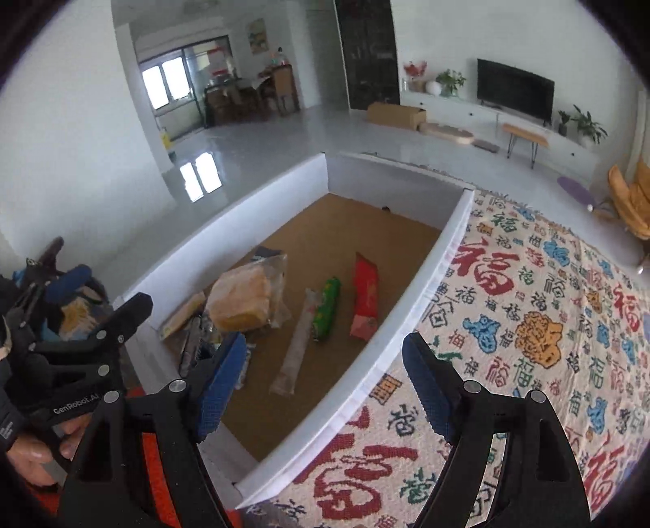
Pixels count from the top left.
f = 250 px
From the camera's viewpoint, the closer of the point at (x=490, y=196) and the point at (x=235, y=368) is the point at (x=235, y=368).
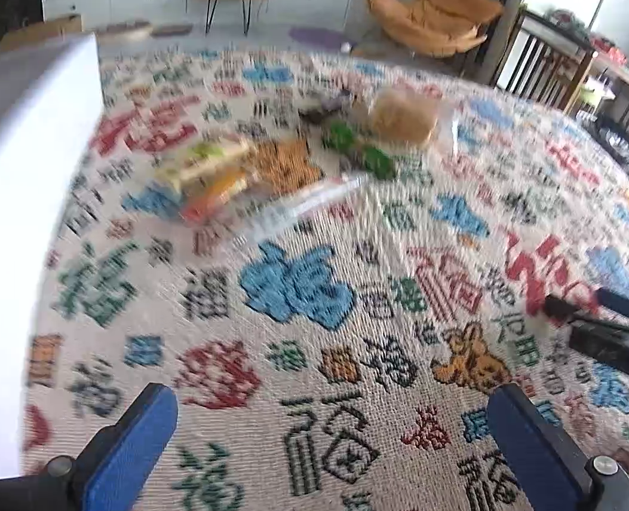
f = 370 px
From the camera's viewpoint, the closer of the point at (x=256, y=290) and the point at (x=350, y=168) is the point at (x=256, y=290).
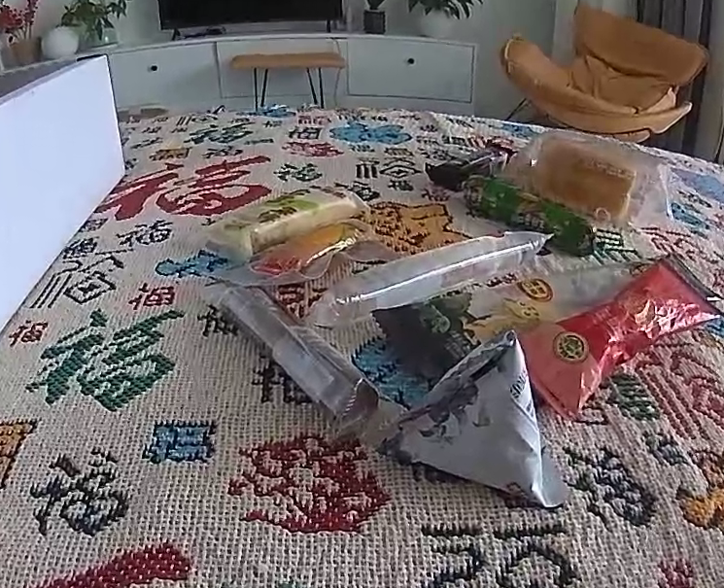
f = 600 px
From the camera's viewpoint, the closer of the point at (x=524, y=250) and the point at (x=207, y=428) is the point at (x=207, y=428).
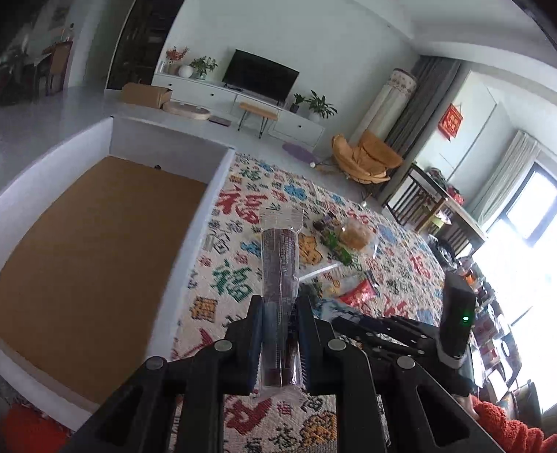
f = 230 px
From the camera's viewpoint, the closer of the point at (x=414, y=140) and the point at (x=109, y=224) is the point at (x=109, y=224).
